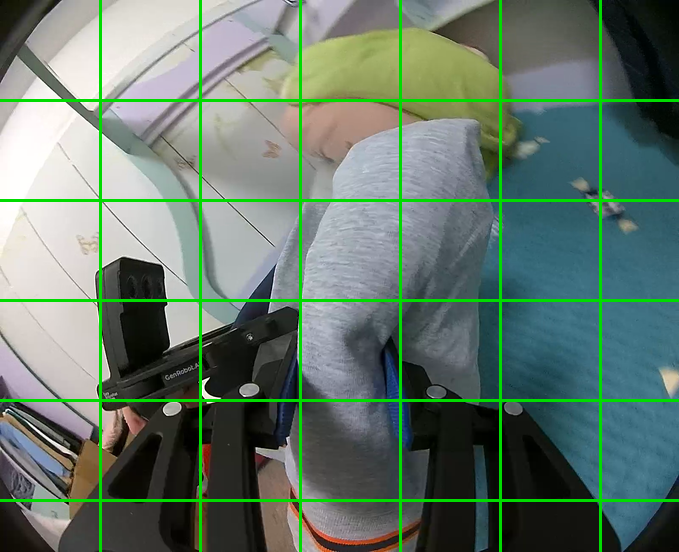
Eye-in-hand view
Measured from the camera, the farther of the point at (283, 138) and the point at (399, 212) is the point at (283, 138).
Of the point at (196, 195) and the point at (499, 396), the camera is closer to the point at (499, 396).
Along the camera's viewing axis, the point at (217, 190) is 99.6cm out.
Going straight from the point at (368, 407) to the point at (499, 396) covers 27.8cm.
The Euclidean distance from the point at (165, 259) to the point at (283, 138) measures 75.5cm.
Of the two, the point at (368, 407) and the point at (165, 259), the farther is the point at (165, 259).
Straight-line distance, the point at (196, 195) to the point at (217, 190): 9.4cm.
